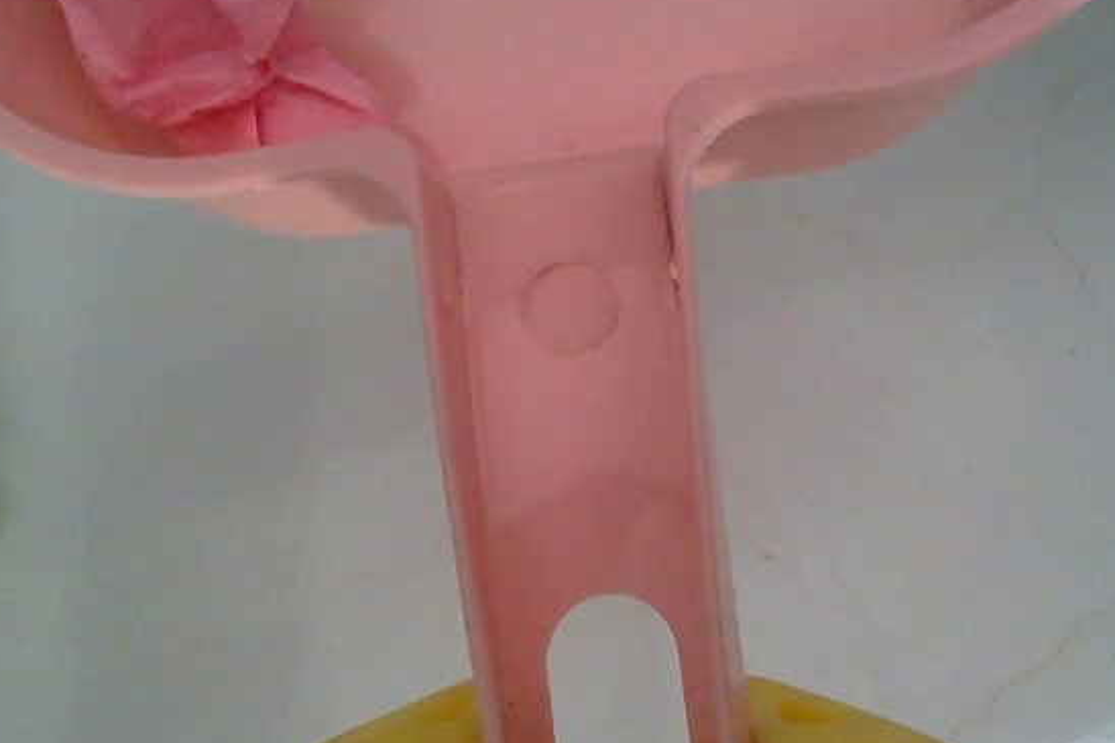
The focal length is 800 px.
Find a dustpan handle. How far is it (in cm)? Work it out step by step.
Location: (562, 334)
Edges: (459, 563), (717, 529)
Apparent span = √((717 - 459)² + (563 - 529)²) = 260 px
Physical span ≈ 2.4 cm
Depth = focal length · physical span / apparent span = 800 · 2.4 / 260 = 7.4 cm
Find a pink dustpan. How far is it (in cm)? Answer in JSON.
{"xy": [574, 80], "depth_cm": 10.9}
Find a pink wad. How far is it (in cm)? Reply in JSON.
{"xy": [192, 37], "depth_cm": 10.8}
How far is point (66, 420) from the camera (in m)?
0.273
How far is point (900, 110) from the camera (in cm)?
7.9
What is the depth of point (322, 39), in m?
0.110
